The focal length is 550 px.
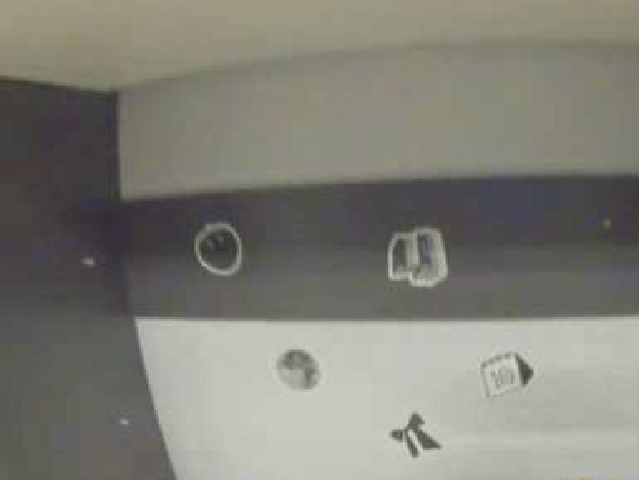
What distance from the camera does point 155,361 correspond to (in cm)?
47.1

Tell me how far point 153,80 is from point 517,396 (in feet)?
1.39

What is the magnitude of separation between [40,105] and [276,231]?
22.8 centimetres

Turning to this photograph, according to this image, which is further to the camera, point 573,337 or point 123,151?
point 123,151

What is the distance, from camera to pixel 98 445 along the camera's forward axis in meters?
0.39

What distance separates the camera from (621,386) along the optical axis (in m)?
0.35

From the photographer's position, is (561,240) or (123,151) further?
(123,151)

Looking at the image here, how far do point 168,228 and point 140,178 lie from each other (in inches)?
2.32

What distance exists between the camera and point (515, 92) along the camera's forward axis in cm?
35.5

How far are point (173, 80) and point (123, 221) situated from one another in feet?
0.48

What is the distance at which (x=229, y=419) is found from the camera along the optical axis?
45.4 centimetres

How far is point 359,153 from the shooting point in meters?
0.39

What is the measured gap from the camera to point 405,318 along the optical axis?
15.55 inches

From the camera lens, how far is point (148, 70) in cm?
39.6

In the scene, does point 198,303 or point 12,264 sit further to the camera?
point 198,303

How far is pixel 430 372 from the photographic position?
39.3 centimetres

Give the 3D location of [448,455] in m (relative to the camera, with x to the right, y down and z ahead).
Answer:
(0.102, 0.202, 0.395)

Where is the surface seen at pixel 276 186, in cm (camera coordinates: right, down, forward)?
(-3.5, -4.7, 41.6)

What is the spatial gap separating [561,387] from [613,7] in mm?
313

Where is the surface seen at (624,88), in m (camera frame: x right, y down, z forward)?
(0.215, -0.133, 0.327)

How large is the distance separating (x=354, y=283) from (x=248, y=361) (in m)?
0.12
